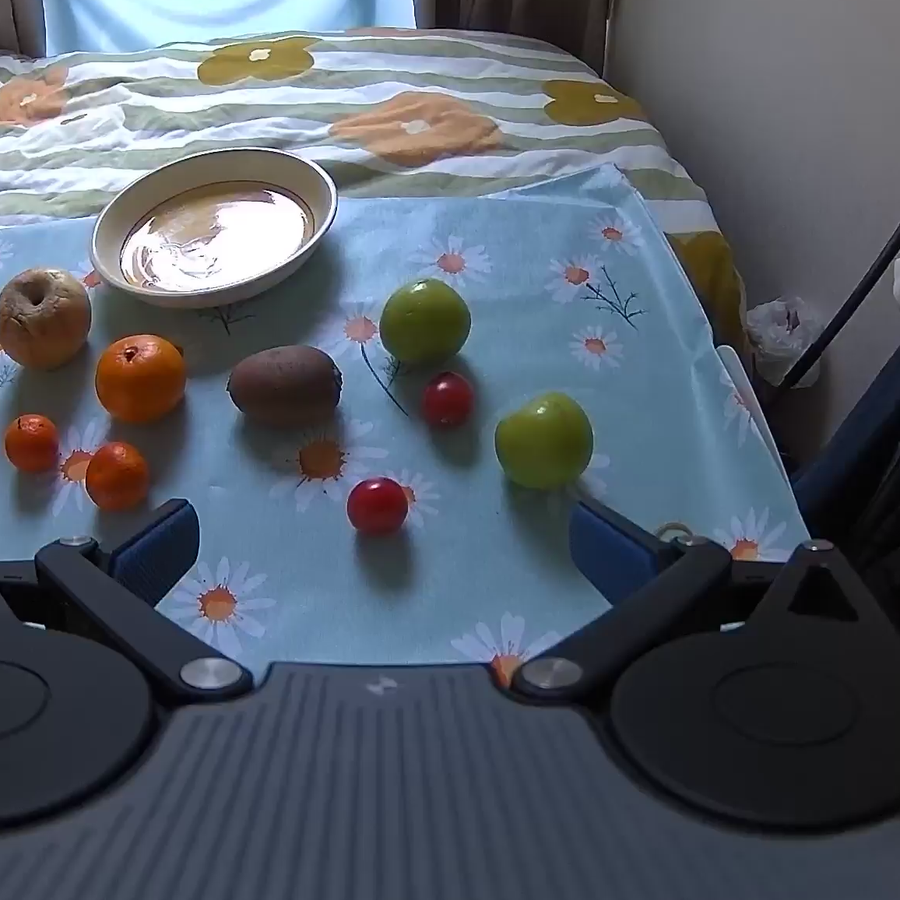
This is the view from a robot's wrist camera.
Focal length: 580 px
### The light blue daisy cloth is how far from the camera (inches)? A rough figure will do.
16 inches

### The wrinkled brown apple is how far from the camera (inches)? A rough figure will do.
13 inches

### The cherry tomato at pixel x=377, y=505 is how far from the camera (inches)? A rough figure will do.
11 inches

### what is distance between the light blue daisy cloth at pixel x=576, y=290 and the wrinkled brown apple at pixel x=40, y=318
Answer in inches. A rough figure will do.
15 inches

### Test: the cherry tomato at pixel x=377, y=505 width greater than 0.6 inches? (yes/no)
Yes

